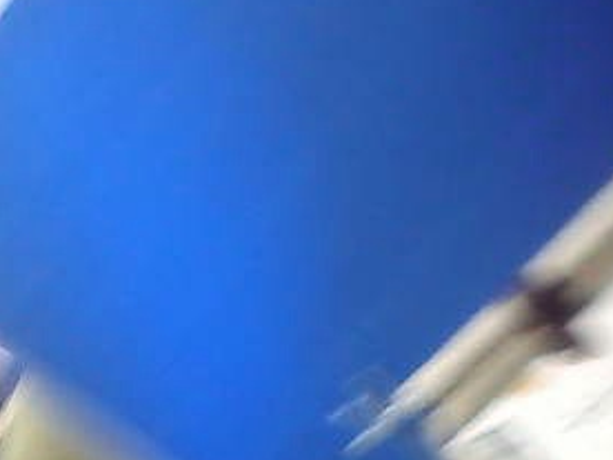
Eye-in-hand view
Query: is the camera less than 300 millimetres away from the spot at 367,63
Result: no
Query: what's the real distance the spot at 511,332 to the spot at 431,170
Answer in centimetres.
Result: approx 21.4 centimetres
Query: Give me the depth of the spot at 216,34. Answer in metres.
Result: Around 0.590 metres.
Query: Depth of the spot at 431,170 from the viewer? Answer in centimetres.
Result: Depth: 60.8 centimetres.
